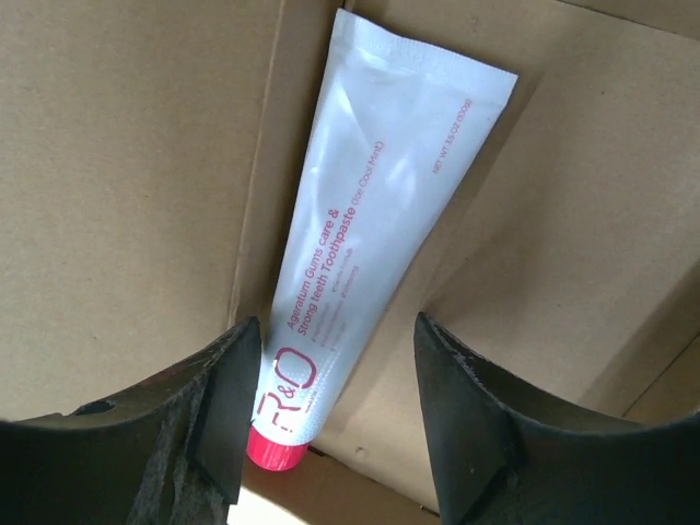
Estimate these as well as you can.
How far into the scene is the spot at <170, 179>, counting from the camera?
0.165 metres.
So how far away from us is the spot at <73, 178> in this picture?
0.183 metres.
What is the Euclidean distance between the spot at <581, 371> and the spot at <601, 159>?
0.069 metres.
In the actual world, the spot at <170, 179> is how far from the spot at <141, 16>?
0.055 metres.
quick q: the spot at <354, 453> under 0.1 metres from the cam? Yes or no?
No.
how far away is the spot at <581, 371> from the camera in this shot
0.140 metres.
